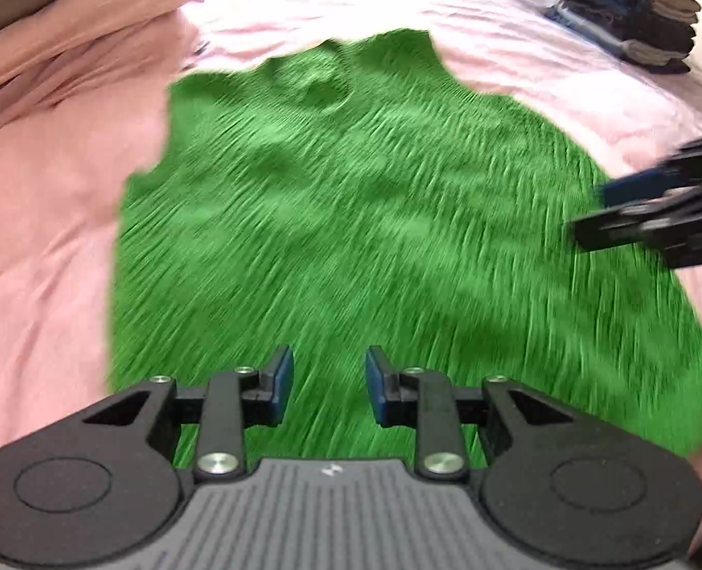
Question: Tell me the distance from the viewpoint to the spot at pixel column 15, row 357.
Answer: The depth of the spot at pixel column 15, row 357 is 21.2 centimetres.

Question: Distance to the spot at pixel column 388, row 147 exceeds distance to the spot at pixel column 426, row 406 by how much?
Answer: Compared with the spot at pixel column 426, row 406, the spot at pixel column 388, row 147 is farther from the lens by 23.4 centimetres.

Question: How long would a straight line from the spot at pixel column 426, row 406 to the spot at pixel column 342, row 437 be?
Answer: Between the spot at pixel column 426, row 406 and the spot at pixel column 342, row 437, the distance is 11.5 centimetres.

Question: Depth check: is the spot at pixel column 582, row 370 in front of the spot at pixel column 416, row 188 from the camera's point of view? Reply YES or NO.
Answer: YES

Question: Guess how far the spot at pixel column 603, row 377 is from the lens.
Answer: Relative to the camera, the spot at pixel column 603, row 377 sits at a depth of 19.4 centimetres.

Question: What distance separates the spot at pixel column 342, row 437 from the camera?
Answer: The z-distance from the camera to the spot at pixel column 342, row 437 is 18.5 centimetres.

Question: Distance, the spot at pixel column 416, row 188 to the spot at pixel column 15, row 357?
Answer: The real-world distance between the spot at pixel column 416, row 188 and the spot at pixel column 15, row 357 is approximately 35.2 centimetres.

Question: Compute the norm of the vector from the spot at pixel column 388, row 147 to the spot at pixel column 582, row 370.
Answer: Straight-line distance, the spot at pixel column 388, row 147 to the spot at pixel column 582, row 370: 23.7 centimetres.

